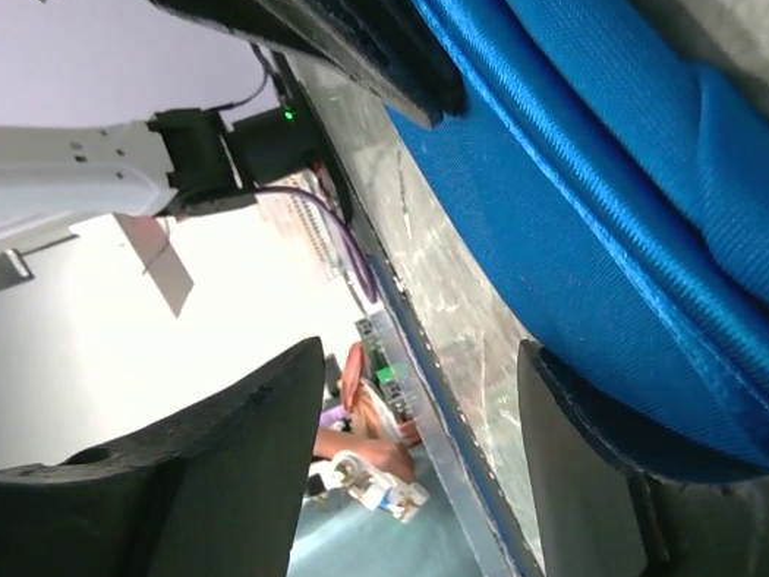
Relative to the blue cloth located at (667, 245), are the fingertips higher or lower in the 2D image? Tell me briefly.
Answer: In the 2D image, the fingertips appear lower than the blue cloth located at (667, 245).
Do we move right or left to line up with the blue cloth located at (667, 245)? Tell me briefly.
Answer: Horizontally, the blue cloth located at (667, 245) is offset from the gripper to the right.
